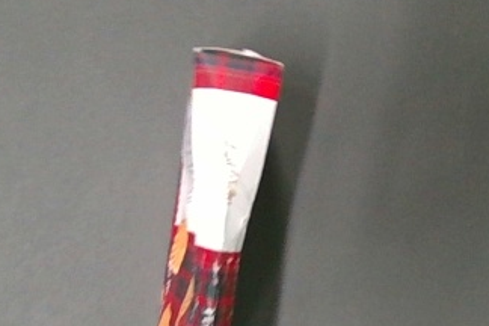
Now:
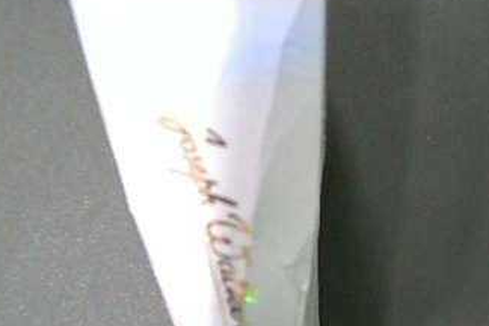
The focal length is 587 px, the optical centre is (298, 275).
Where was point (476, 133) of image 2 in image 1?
[327, 160]
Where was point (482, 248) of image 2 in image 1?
[327, 218]
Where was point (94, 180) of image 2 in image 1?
[130, 162]
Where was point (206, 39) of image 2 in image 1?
[218, 123]
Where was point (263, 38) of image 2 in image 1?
[234, 125]
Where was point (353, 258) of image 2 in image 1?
[261, 217]
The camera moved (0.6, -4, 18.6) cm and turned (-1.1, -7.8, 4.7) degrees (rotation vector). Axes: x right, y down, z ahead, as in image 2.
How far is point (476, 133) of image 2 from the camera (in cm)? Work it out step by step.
Same point in image 1: (327, 160)
Lens distortion: small
Without the rotation = (327, 160) rotated by (1.1, 7.8, -4.7) degrees = (398, 141)
Parallax in x = 398 - 476 = -78 px
Pixels from centre = 398 - 298 = 100 px
Depth = (focal length * move right - pixels from centre * move ahead) / parallax = (587 * 0.6 - 100 * 18.6) / (-78) = (352.2 - 1860) / (-78) = -1507.8 / (-78) = 19.3 cm
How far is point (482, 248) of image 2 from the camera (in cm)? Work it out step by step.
Same point in image 1: (327, 218)
Lens distortion: small
Without the rotation = (327, 218) rotated by (1.1, 7.8, -4.7) degrees = (403, 200)
Parallax in x = 403 - 482 = -79 px
Pixels from centre = 403 - 298 = 105 px
Depth = (focal length * move right - pixels from centre * move ahead) / parallax = (587 * 0.6 - 105 * 18.6) / (-79) = (352.2 - 1953) / (-79) = -1600.8 / (-79) = 20.3 cm
